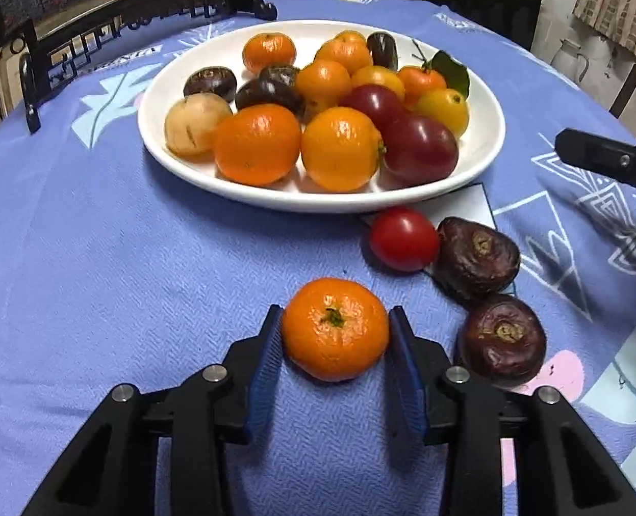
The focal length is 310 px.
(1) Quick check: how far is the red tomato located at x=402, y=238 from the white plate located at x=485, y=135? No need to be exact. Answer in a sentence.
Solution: The distance of the red tomato located at x=402, y=238 from the white plate located at x=485, y=135 is about 11 centimetres.
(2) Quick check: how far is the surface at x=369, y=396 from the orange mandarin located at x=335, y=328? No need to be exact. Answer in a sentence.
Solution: The distance of the surface at x=369, y=396 from the orange mandarin located at x=335, y=328 is about 4 centimetres.
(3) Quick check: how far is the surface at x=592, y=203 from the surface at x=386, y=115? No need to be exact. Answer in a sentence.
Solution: The distance of the surface at x=592, y=203 from the surface at x=386, y=115 is about 19 centimetres.
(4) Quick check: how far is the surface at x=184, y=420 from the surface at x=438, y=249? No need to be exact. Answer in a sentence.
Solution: The distance of the surface at x=184, y=420 from the surface at x=438, y=249 is about 12 centimetres.
